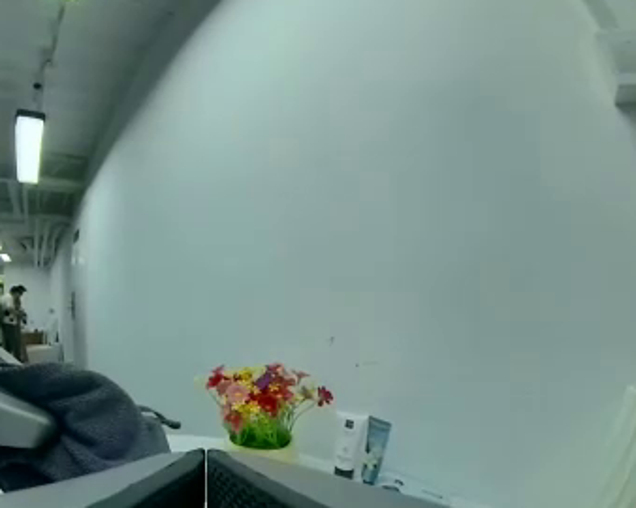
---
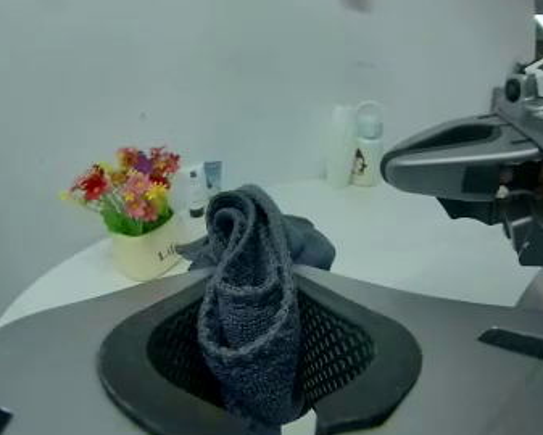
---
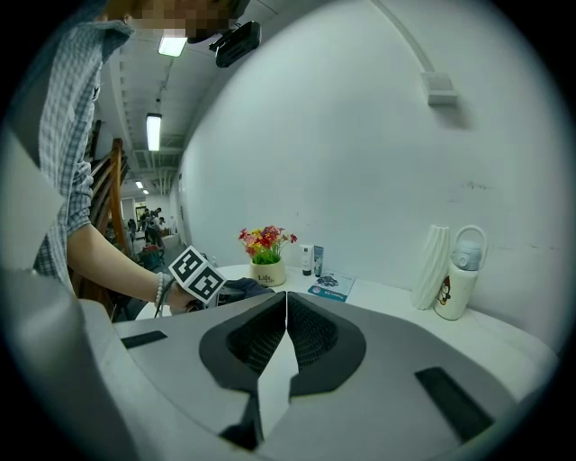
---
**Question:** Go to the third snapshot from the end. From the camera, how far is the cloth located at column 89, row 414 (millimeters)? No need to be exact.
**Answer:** It's 113 mm away.

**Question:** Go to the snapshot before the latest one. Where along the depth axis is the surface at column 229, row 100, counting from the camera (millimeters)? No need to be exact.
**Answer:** About 481 mm.

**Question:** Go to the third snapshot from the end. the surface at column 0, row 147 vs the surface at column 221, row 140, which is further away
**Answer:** The surface at column 0, row 147 is more distant.

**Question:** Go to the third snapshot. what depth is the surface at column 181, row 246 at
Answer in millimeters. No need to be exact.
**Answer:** The depth is 3382 mm.

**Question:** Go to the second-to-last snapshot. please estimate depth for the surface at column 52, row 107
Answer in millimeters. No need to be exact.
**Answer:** Its depth is about 342 mm.

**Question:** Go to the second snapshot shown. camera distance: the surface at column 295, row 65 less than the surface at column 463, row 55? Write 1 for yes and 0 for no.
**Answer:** 1

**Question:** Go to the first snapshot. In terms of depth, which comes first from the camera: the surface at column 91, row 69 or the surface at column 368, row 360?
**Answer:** It looks like the surface at column 368, row 360 is nearer.

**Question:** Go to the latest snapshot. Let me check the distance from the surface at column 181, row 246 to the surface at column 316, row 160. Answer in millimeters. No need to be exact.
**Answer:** I get 4420 mm.

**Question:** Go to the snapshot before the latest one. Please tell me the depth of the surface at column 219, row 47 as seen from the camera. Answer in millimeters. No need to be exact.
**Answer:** Its depth is about 412 mm.

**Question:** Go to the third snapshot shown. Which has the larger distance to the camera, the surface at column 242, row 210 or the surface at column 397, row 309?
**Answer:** The surface at column 242, row 210 is deeper.

